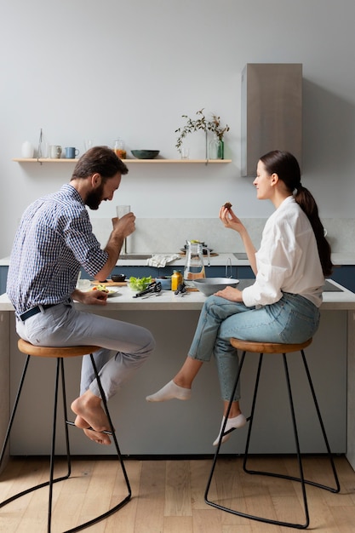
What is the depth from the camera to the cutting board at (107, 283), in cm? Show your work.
Edges: (91, 282), (127, 283)
Real span across the line of sight ≈ 18.3 cm
Apparent span = √((127 - 91)² + (283 - 282)²) = 36 px
Focal length ≈ 650 px
Depth = focal length × real span / apparent span = 650 × 18.3 / 36 = 330.4 cm
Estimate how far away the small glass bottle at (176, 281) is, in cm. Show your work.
Edges: (174, 270), (174, 292)
Real span across the line of sight ≈ 10.1 cm
Apparent span = 292 - 270 = 22 px
Depth = focal length × real span / apparent span = 650 × 10.1 / 22 = 298.4 cm
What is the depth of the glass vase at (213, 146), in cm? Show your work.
Edges: (213, 136), (213, 159)
Real span across the line of sight ≈ 18.1 cm
Apparent span = 159 - 136 = 23 px
Depth = focal length × real span / apparent span = 650 × 18.1 / 23 = 511.5 cm
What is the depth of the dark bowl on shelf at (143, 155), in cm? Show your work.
Edges: (131, 153), (159, 153)
Real span across the line of sight ≈ 21.8 cm
Apparent span = 159 - 131 = 28 px
Depth = focal length × real span / apparent span = 650 × 21.8 / 28 = 506.1 cm
